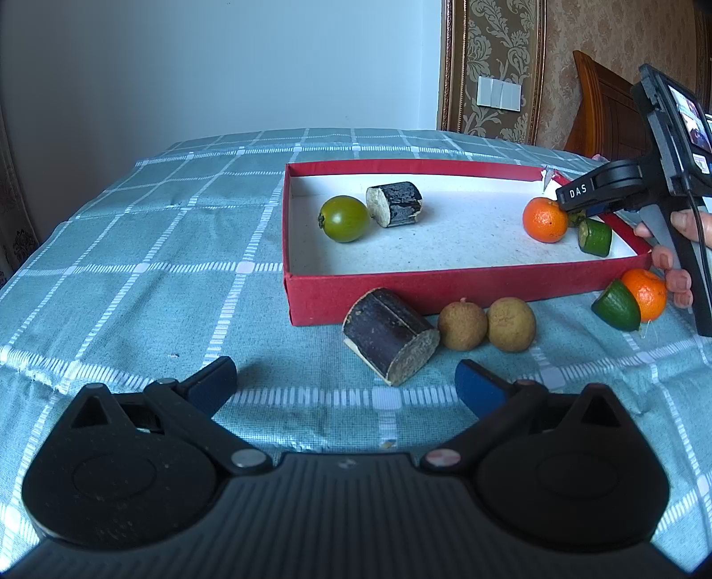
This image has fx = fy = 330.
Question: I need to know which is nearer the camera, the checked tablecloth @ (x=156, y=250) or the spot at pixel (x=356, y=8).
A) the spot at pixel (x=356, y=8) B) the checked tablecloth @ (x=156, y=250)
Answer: B)

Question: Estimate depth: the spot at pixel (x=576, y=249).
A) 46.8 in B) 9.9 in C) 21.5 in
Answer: B)

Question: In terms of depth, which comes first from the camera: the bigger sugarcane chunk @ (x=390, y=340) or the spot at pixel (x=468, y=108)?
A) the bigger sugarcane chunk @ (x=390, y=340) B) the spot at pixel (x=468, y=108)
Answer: A)

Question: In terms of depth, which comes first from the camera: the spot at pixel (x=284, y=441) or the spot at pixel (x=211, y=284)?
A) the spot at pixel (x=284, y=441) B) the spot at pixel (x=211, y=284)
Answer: A)

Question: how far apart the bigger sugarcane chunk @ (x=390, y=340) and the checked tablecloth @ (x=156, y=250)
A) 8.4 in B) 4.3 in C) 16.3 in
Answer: A)

